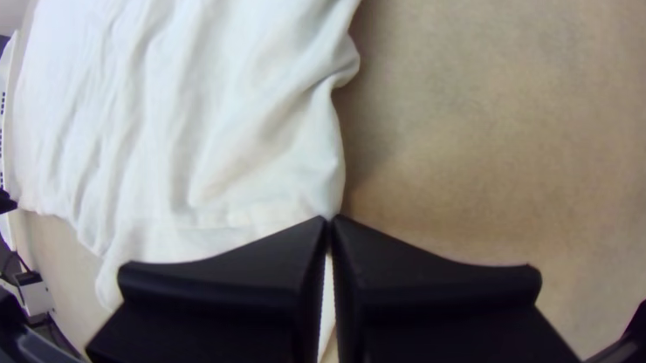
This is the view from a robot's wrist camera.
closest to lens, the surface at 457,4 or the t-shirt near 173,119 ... the surface at 457,4
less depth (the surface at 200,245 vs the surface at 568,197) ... the surface at 568,197
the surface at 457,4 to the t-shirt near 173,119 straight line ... 15.3 centimetres
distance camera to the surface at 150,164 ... 16.0 centimetres
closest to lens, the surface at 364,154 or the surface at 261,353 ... the surface at 261,353
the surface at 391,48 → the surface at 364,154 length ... 4.6 centimetres
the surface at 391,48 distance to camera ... 11.4 centimetres
